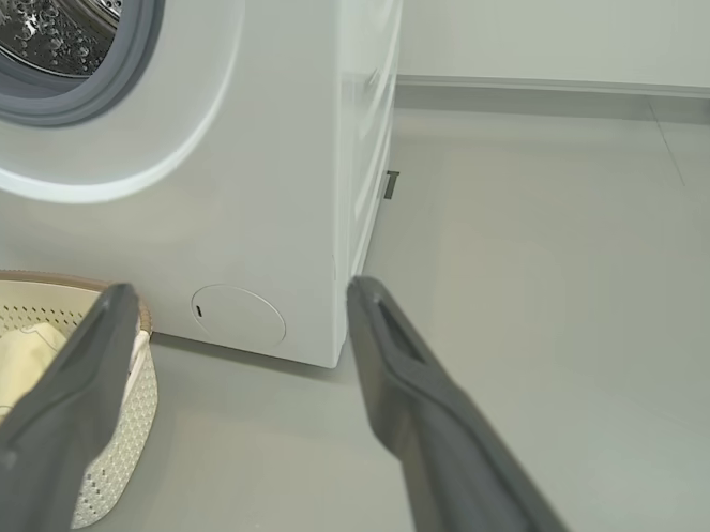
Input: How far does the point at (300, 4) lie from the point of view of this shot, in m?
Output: ~0.323 m.
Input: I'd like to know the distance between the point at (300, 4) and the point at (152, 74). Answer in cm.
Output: ~14.2 cm.
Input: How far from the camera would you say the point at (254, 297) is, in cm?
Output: ~52.6 cm.
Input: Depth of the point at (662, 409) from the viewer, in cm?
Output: ~60.8 cm.
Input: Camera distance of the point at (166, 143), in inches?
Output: ~17.0 in.
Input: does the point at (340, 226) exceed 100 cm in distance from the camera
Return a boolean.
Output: False
